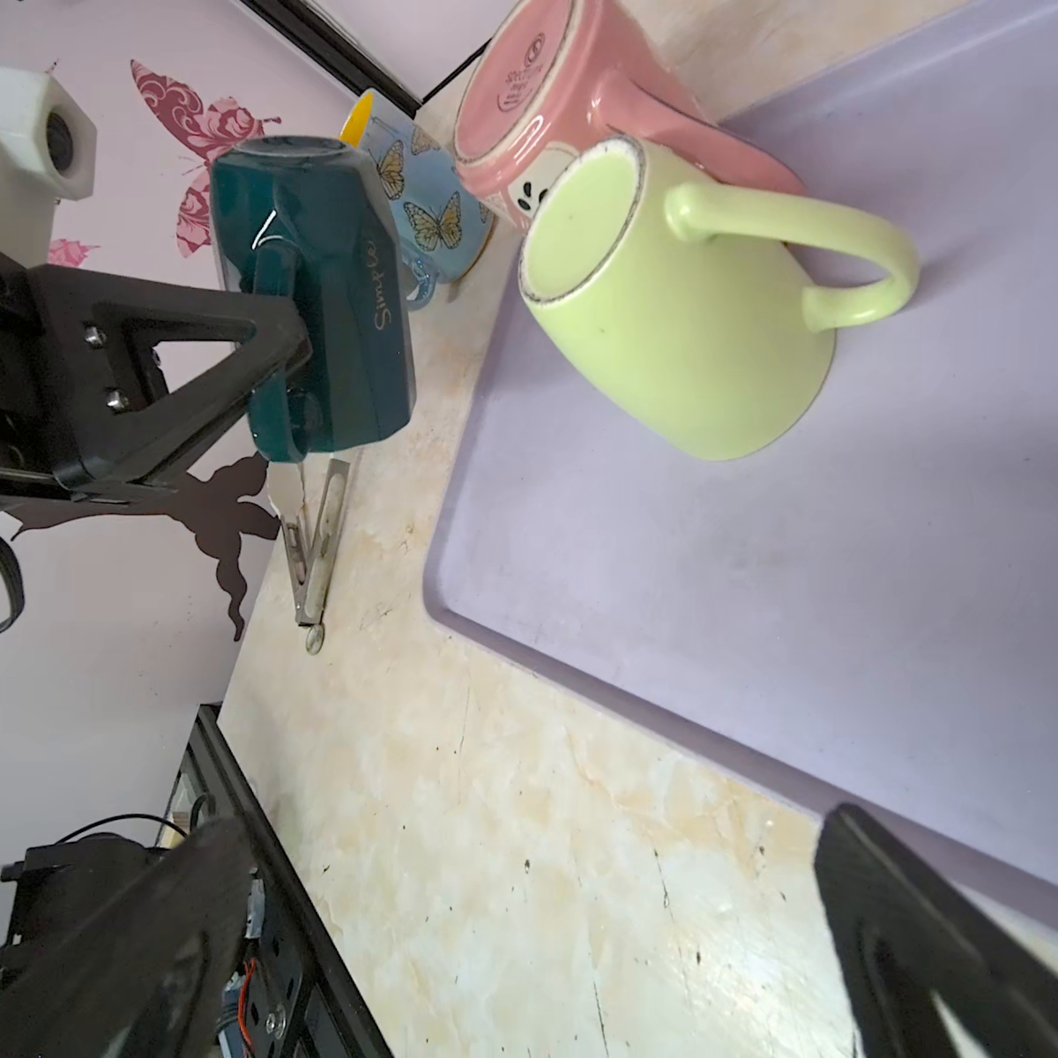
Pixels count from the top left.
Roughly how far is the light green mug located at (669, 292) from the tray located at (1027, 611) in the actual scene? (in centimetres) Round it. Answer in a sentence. Taking depth into account, the light green mug located at (669, 292) and the tray located at (1027, 611) are 13 cm apart.
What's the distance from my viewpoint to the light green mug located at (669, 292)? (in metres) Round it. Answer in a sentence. The range from the camera to the light green mug located at (669, 292) is 0.19 m.
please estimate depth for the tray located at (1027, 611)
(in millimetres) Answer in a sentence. The depth of the tray located at (1027, 611) is 165 mm.
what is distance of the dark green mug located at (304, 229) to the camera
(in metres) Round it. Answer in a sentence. Measured from the camera, the dark green mug located at (304, 229) is 0.23 m away.
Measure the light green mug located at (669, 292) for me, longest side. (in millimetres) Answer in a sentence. The real-world length of the light green mug located at (669, 292) comes to approximately 118 mm.
